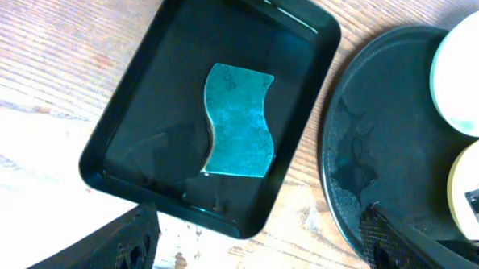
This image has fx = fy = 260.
Input: Check the distance from my fingertips to the small rectangular black tray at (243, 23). (Unit: centimetres)
Output: ~26.5 centimeters
